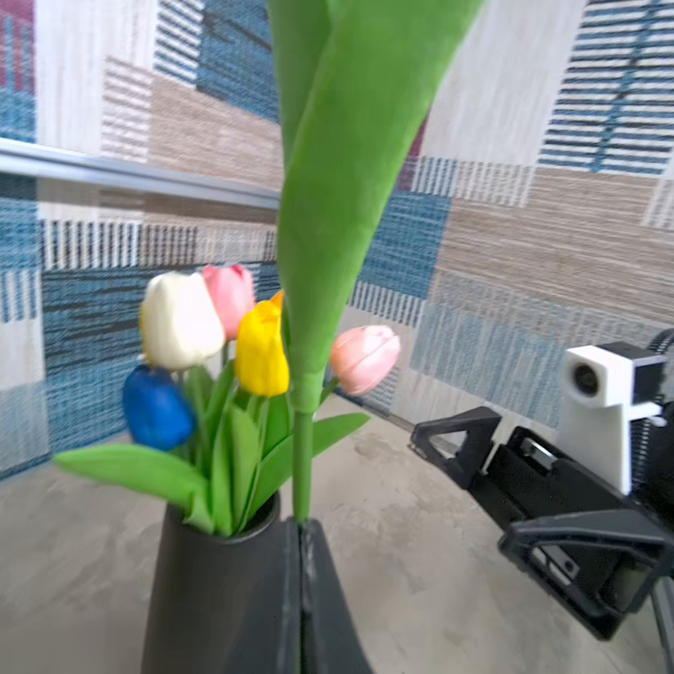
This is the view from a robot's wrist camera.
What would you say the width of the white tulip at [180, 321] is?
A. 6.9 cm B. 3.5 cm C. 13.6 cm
B.
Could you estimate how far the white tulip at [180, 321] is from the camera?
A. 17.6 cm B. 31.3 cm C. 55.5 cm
A.
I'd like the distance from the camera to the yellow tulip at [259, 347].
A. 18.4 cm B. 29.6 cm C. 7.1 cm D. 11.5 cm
A.
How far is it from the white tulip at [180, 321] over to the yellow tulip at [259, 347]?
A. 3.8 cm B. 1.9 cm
A.
